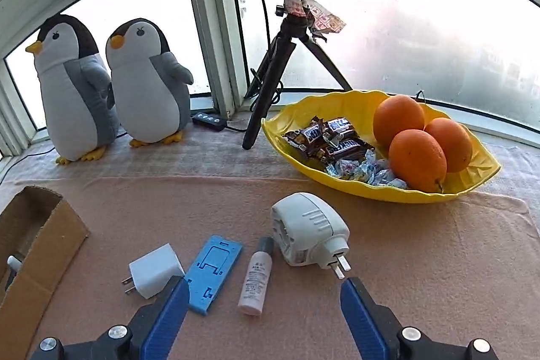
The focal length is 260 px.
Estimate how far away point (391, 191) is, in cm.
21.1
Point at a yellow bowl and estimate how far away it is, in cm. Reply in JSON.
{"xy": [353, 105], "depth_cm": 34.8}
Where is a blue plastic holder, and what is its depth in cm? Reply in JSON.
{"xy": [207, 273], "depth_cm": 22.9}
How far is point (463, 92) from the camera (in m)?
0.347
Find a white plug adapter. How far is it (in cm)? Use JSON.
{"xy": [310, 234], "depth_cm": 19.5}
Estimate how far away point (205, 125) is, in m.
0.417
